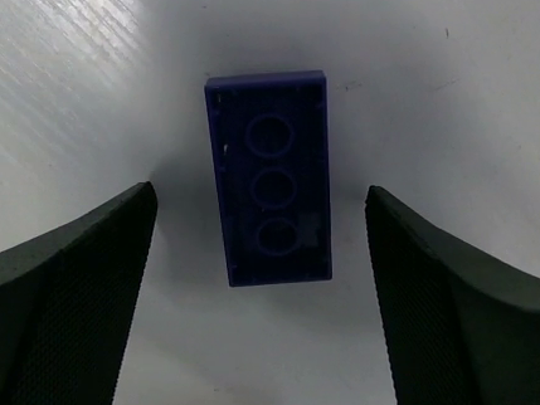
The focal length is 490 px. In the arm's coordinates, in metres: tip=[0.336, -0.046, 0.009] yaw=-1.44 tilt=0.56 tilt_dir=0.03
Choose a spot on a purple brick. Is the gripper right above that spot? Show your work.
Purple brick: at (268, 176)
Where the gripper would land: (257, 193)
Offset right in the picture: about 0.003 m
Offset up in the picture: about 0.011 m
Picture right, in the arm's axes = (cos(yaw), sin(yaw)) = (cos(-1.44), sin(-1.44)) = (0.130, -0.991)
Picture up, in the arm's axes = (-sin(yaw), cos(yaw)) = (0.991, 0.130)
Move = offset right * picture right + offset up * picture up = 0.003 * (0.130, -0.991) + 0.011 * (0.991, 0.130) = (0.011, -0.002) m
Target = tip + move = (0.336, -0.046) + (0.011, -0.002) = (0.347, -0.048) m
Length of the move = sqrt(0.011^2 + (-0.002)^2) = 0.011 m
Lined up (within 0.02 m)? 0.011 < 0.02, so yes
